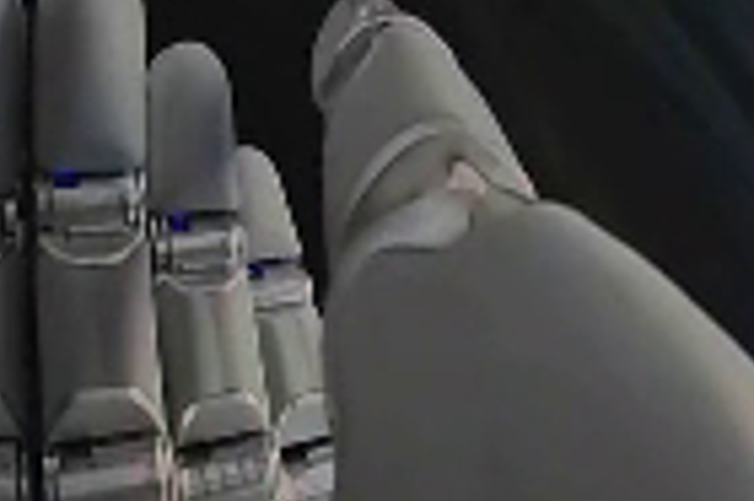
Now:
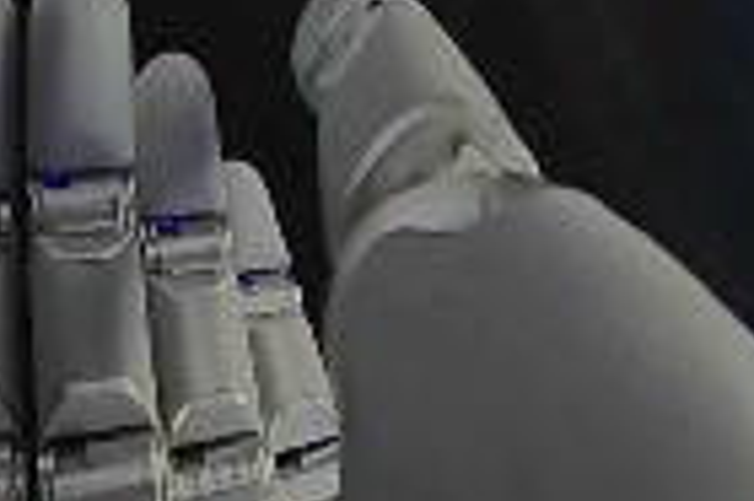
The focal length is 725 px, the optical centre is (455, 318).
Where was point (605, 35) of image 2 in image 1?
[509, 121]
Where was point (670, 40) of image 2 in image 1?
[574, 123]
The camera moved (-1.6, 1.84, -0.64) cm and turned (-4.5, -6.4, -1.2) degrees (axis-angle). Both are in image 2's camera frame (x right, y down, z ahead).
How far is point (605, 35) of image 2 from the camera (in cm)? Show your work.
Match in image 1: (509, 121)
Lens distortion: too large to triangulate
Depth ≈ 82.2 cm
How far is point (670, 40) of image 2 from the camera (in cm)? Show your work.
Match in image 1: (574, 123)
Lens distortion: too large to triangulate
Depth ≈ 89.1 cm
